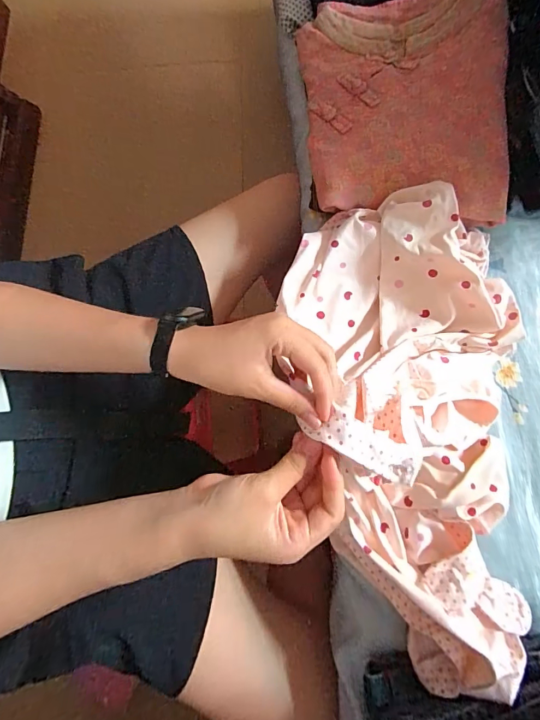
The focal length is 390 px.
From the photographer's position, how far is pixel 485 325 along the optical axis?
14.97 inches

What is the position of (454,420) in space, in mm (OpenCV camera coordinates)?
(196, 53, 405)

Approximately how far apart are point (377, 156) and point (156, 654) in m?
0.569

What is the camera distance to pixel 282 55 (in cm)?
50.7

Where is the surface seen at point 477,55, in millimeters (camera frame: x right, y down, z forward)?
(253, -368, 370)

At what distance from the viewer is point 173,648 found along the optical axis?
1.546 feet

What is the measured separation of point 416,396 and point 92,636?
0.398 metres

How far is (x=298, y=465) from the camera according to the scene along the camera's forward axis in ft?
0.978

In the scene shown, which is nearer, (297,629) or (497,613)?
(497,613)

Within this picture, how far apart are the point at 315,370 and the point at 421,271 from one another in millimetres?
199

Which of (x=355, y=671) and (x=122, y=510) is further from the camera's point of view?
(x=355, y=671)

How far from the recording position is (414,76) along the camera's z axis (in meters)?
0.399

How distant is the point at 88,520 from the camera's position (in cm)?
32.5

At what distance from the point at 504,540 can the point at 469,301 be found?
0.803ft

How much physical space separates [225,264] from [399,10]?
1.364ft

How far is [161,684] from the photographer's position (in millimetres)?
466

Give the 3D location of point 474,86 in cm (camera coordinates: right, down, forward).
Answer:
(24.9, -33.2, 37.9)

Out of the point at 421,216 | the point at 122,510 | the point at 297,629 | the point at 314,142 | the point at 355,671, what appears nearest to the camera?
the point at 122,510

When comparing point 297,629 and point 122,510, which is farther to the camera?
point 297,629

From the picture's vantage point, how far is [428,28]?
0.390m

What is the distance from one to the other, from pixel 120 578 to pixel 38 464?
12.9 cm

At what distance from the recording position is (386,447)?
28.7 cm

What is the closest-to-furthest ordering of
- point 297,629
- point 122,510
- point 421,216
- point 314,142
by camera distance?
point 122,510 < point 421,216 < point 314,142 < point 297,629
